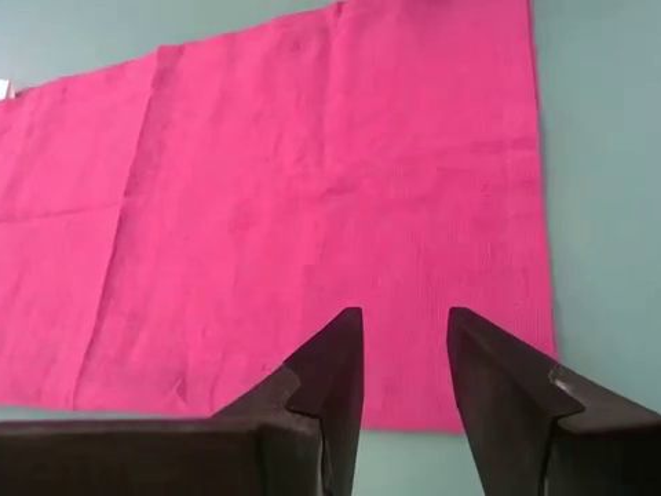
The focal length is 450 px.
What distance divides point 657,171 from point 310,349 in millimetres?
169

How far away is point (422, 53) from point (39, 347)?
0.867ft

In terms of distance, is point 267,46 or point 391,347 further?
point 267,46

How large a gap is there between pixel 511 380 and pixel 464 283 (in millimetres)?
118

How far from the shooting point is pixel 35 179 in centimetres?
32.0

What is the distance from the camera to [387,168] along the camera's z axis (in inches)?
8.47

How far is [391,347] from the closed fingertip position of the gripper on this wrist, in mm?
78

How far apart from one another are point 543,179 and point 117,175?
24.6 cm

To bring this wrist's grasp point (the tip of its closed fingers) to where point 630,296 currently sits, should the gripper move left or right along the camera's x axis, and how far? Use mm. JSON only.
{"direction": "right", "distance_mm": 93}

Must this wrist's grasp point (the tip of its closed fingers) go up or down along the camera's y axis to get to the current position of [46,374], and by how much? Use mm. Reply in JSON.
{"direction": "down", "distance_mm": 48}

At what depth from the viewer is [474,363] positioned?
82 millimetres

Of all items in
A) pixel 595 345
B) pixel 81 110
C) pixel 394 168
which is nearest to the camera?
pixel 595 345

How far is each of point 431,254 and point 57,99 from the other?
1.024 ft

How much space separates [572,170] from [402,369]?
112 mm

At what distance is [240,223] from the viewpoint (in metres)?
0.240

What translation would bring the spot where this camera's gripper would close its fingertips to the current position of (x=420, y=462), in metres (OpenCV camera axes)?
(0.015, 0.060, 0.054)

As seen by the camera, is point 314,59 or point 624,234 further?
point 314,59

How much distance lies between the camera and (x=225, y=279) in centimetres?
23.1

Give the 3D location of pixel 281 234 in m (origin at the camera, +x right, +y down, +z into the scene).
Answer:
(-0.024, -0.006, 0.227)

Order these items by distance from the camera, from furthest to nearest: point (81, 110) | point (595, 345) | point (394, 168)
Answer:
1. point (81, 110)
2. point (394, 168)
3. point (595, 345)

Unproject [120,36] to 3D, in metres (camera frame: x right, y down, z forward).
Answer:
(-0.155, -0.157, 0.342)

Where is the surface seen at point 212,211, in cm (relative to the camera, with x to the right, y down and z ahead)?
(-6.4, -2.0, 25.0)

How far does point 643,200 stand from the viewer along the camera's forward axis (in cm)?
16.8

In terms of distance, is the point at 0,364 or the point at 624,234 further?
the point at 0,364

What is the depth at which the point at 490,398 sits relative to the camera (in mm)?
75

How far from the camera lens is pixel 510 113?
0.202m

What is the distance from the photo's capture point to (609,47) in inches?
7.89
